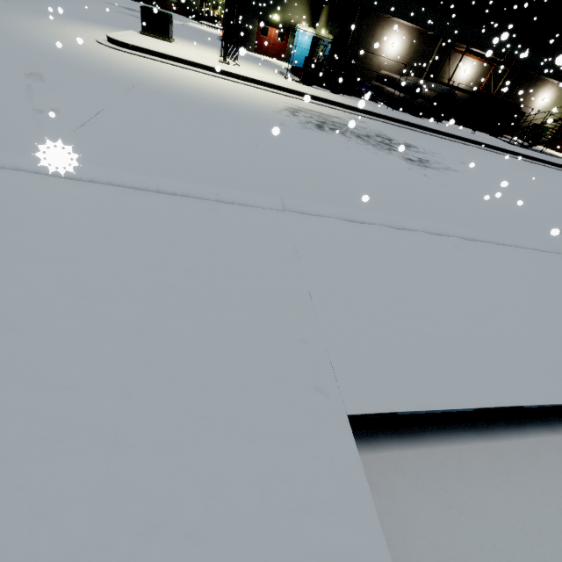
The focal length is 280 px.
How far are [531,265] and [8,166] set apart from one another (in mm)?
6547

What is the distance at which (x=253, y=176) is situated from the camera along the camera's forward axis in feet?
15.7

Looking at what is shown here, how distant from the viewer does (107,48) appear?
33.9ft

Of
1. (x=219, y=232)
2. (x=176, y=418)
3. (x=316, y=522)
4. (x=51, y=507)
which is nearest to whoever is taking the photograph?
(x=51, y=507)

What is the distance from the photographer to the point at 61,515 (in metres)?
1.10

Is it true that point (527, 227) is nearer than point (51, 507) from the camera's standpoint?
No

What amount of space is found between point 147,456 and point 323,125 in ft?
34.5

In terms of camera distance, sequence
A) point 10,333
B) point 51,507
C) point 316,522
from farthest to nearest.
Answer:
point 10,333, point 316,522, point 51,507

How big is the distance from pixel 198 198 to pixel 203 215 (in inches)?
14.1

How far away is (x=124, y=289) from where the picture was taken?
199cm

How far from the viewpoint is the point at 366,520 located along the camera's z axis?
1.33 metres

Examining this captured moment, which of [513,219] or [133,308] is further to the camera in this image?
[513,219]

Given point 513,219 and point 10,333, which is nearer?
point 10,333

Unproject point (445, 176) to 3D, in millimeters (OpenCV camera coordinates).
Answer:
(4866, -3075, 8305)

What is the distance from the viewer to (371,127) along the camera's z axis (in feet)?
38.1

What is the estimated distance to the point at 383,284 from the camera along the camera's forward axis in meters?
2.83

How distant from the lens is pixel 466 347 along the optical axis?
7.98ft

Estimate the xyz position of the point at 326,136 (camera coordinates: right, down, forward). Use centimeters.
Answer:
(135, -432, 841)

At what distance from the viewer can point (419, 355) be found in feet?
7.29

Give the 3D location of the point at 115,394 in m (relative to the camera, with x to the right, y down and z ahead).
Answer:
(-0.87, 0.60, 1.47)

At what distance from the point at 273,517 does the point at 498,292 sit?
3381 mm

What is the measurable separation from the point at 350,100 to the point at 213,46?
11.6 metres

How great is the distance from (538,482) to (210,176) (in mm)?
4926
